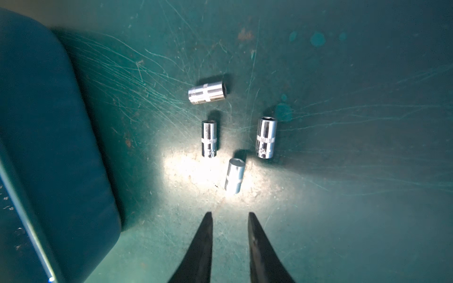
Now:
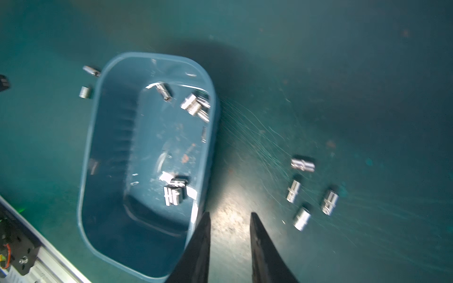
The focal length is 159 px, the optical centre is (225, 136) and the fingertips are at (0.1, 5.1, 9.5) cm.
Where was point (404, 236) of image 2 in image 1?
[401, 147]
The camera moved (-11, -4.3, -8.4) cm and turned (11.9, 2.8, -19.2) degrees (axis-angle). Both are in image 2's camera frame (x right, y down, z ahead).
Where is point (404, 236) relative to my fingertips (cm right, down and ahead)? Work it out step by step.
Same point in image 1: (401, 147)
Lens distortion: small
Corrected for the turn = (401, 147) rotated by (-11.9, -2.8, 19.2) degrees = (378, 238)
Shift in x = 378 - 404 = -26 px
Pixels from centre = 378 - 225 = 153 px
Depth = (focal length * move right - pixels from centre * move ahead) / shift = (159 * (-11) - 153 * (-8.4)) / (-26) = (-1749 - (-1285.2)) / (-26) = -463.8 / (-26) = 17.8 cm
Right of the camera ~ 20.1 cm
Down from the camera ~ 10.5 cm
From the fingertips = (right, down, depth) - fingertips = (20.1, 10.5, 17.8) - (0.1, 5.1, 9.5) = (20.0, 5.4, 8.3) cm
Would the fingertips close on that exact spot? no
